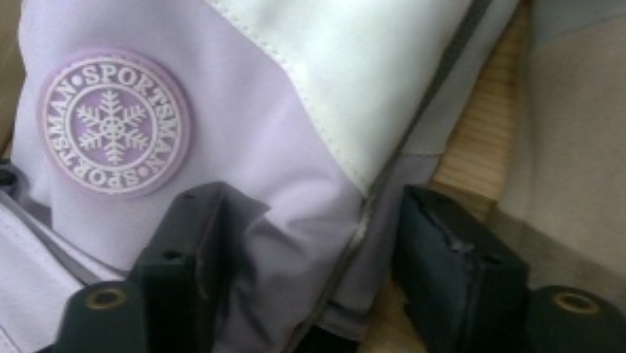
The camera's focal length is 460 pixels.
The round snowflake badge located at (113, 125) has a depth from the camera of 91 millimetres.
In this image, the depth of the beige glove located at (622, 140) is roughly 88 millimetres.
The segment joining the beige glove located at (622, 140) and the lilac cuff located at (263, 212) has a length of 66 millimetres.
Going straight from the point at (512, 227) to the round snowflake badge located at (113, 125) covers 83 millimetres.
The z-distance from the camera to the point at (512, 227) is 95 millimetres.
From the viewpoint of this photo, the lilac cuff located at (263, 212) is 90 millimetres away.
